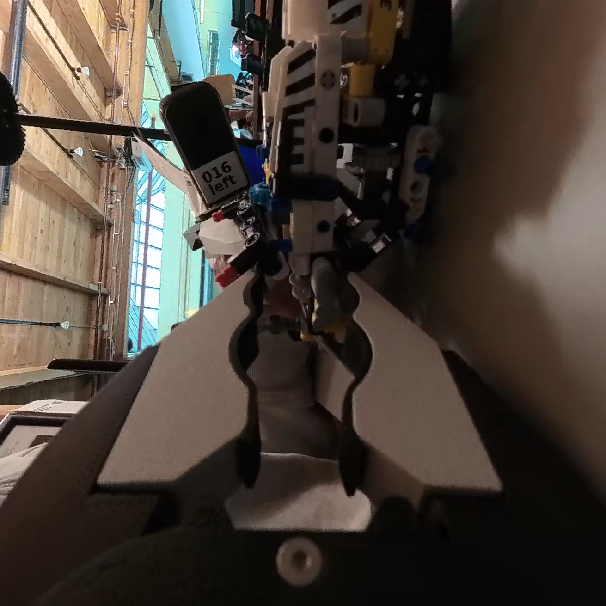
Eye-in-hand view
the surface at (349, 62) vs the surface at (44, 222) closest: the surface at (349, 62)
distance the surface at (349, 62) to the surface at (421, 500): 4.5 inches
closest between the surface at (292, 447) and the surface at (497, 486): the surface at (497, 486)
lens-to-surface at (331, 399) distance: 11.4 inches
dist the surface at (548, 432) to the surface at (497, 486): 1.1 inches
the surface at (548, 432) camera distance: 3.2 inches
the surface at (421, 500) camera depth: 2.5 inches
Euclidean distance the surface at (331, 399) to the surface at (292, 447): 3.4 inches
